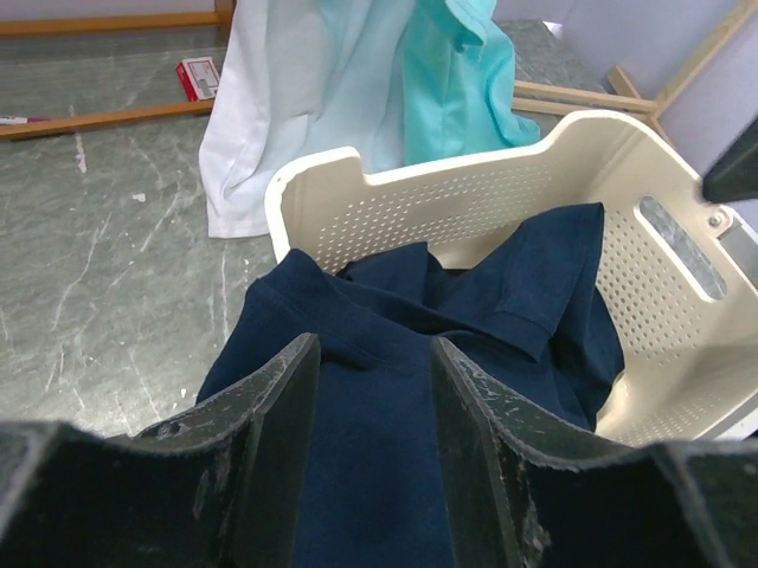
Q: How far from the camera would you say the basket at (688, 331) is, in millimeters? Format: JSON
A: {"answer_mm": 425}
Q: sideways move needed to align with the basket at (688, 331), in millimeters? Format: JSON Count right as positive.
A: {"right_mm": 284}
